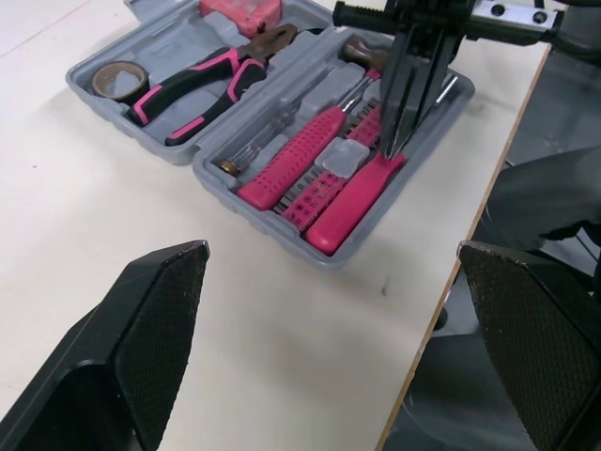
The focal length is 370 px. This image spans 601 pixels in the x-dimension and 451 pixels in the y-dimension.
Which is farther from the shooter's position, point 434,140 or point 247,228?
point 434,140

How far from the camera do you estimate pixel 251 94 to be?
10.79 inches

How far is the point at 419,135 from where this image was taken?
275 mm

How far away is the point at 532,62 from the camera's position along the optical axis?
347 mm

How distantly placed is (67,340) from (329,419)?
0.541 ft

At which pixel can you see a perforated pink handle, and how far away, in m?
[292, 155], 0.251 m

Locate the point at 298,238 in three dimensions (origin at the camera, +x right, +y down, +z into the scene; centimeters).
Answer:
(-0.3, 0.8, 22.2)

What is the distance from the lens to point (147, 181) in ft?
0.811

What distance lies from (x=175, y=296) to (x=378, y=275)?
0.566 ft

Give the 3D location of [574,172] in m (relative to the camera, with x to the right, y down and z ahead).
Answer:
(0.306, -0.060, 0.418)

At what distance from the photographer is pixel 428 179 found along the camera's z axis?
0.893 feet

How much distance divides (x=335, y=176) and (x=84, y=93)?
0.616 ft

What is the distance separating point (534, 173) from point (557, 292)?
1.459ft

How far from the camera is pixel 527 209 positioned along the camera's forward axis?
0.432 m

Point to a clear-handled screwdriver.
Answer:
[258, 145]

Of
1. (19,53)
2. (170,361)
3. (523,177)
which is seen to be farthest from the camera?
(523,177)

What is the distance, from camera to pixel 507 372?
8.1 centimetres

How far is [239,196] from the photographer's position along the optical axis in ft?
0.775

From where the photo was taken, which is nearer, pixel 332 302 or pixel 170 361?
pixel 170 361
